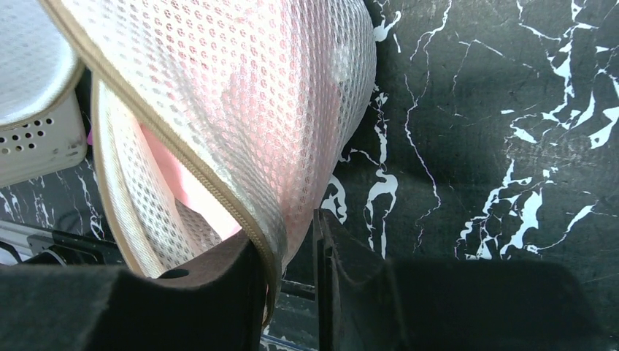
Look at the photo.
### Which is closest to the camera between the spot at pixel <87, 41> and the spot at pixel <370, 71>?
spot at pixel <87, 41>

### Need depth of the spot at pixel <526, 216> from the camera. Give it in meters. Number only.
0.188

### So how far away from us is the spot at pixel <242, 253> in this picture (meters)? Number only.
0.092

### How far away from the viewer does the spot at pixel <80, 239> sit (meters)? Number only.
0.452

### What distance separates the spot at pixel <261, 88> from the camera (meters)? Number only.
0.125

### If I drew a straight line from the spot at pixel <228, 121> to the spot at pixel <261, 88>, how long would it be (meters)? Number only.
0.020

